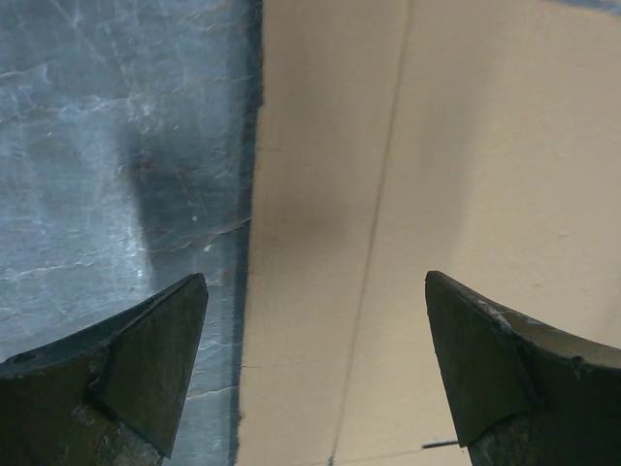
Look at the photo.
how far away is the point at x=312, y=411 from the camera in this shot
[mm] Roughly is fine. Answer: 209
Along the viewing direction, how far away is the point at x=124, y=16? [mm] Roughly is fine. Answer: 130
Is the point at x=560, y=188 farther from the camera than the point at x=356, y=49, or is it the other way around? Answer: point at x=560, y=188
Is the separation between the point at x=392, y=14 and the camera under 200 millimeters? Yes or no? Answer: Yes.
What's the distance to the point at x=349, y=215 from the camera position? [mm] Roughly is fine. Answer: 175
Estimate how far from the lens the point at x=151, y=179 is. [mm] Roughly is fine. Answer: 149
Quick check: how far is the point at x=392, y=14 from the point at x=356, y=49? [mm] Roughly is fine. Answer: 20
